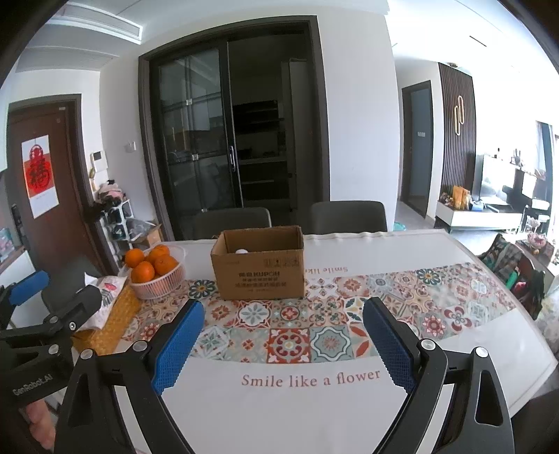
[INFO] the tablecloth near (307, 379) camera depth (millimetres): 358
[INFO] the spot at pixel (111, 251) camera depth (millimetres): 1732
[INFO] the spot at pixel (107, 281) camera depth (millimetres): 433
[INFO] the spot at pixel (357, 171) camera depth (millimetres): 1560
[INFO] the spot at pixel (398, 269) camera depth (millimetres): 646
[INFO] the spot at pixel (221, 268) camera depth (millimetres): 529
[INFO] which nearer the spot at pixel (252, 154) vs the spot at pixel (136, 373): spot at pixel (136, 373)
